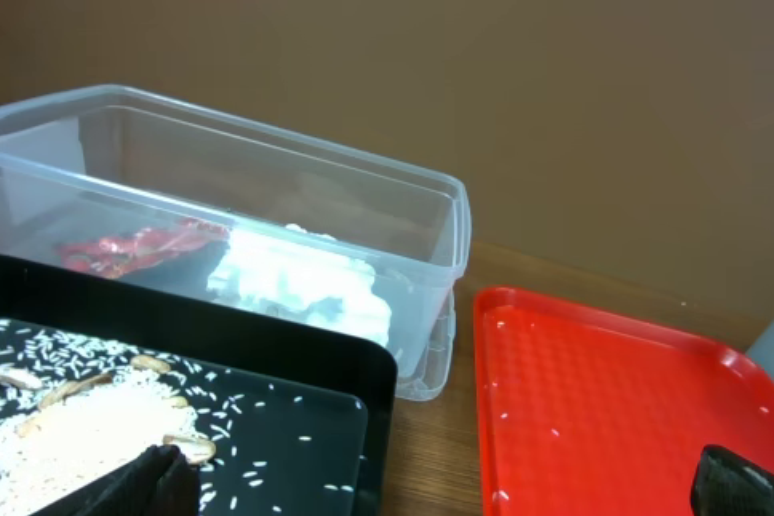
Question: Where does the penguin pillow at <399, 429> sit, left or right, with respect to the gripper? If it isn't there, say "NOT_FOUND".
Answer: NOT_FOUND

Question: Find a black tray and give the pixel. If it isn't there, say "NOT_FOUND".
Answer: <333, 432>

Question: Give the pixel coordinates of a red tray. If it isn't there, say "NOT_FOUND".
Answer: <621, 432>

